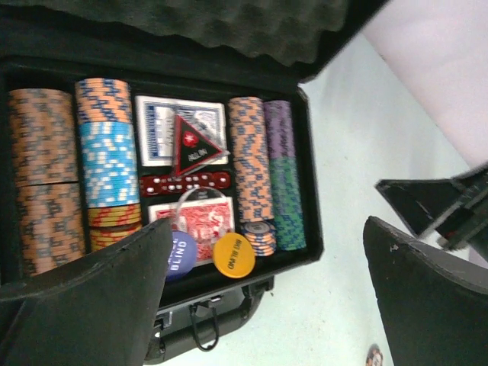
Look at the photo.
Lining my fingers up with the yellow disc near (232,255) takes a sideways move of 1.4 inches to the left.
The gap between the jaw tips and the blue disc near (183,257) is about 7.0 inches.
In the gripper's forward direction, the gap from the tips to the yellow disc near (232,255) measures 3.1 inches.
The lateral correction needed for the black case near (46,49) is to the left.
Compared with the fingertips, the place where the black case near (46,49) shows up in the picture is higher.
